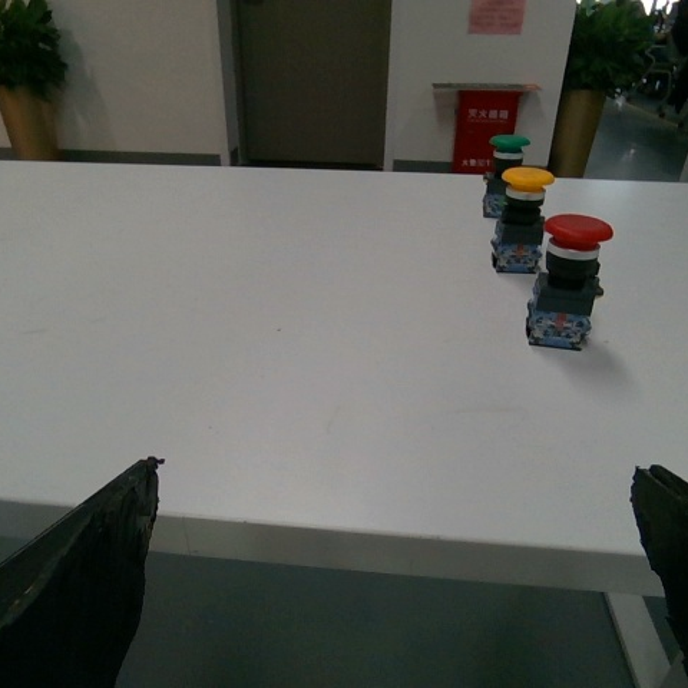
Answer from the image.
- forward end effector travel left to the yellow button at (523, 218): 35 cm
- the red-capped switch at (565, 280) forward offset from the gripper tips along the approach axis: 23 cm
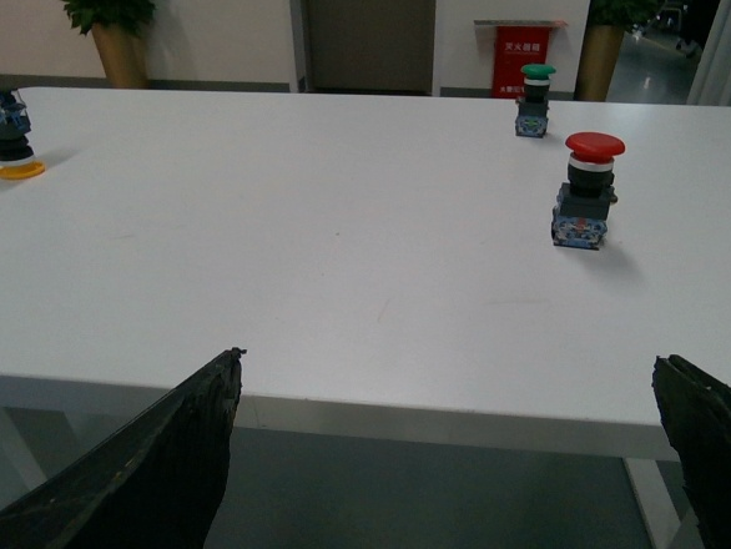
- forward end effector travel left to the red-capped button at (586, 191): 23 cm
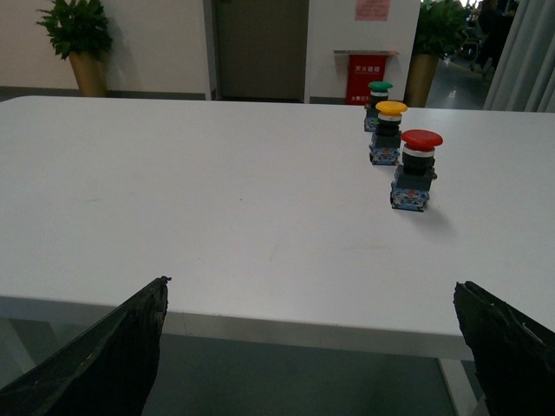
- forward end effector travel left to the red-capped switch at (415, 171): 23 cm
